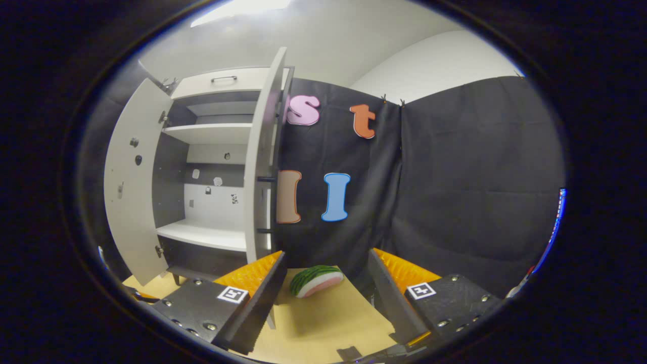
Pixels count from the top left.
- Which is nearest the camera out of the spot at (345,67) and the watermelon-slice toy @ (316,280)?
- The watermelon-slice toy @ (316,280)
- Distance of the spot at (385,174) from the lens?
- 103.1 cm
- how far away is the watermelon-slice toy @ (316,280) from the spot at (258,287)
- 73.2 cm
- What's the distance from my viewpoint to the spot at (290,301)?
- 56.6 cm
